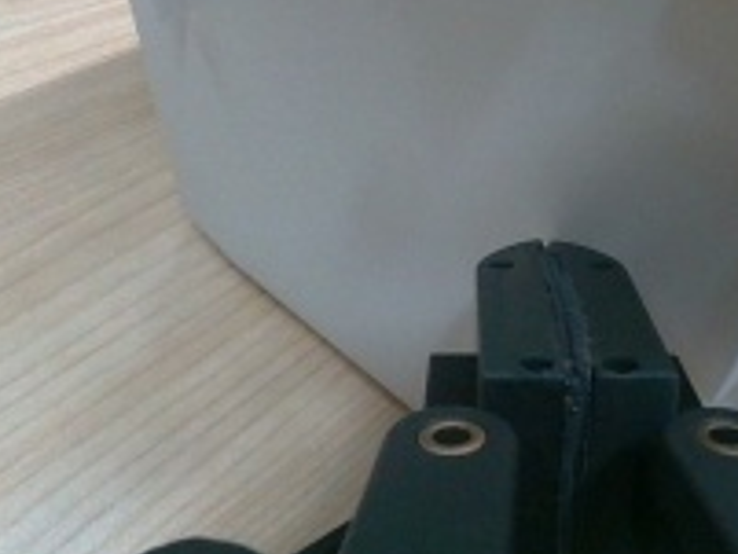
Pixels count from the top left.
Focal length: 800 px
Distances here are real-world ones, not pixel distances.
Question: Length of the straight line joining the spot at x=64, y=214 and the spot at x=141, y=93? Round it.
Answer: Roughly 2 inches.

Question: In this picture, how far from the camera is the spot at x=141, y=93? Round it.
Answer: Roughly 9 inches.

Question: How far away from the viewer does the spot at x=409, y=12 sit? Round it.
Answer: Roughly 4 inches.

